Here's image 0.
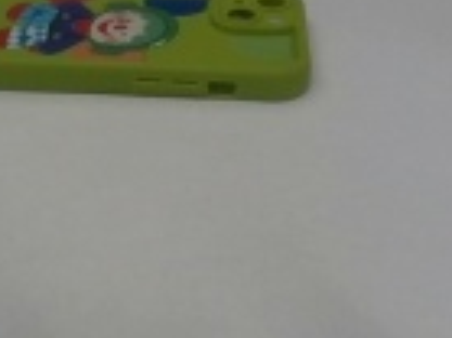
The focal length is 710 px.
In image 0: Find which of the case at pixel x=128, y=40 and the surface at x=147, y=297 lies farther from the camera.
The case at pixel x=128, y=40
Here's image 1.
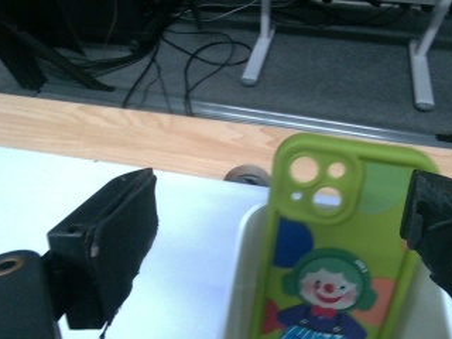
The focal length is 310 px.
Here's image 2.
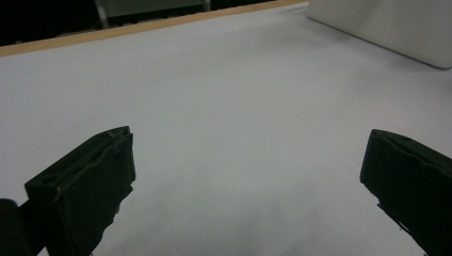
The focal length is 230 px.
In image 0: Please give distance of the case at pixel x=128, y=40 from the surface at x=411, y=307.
0.16 meters
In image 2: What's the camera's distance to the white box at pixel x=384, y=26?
0.36 meters
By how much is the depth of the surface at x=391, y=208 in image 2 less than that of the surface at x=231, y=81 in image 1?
1.33 meters
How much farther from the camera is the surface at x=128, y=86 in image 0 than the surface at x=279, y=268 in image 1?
0.11 meters
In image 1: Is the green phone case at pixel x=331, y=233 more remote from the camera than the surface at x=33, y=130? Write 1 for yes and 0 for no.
0
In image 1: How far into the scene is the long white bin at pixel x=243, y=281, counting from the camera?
0.15 meters
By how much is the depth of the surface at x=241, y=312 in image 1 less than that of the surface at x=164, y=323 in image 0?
0.04 meters
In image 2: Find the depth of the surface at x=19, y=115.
0.22 meters
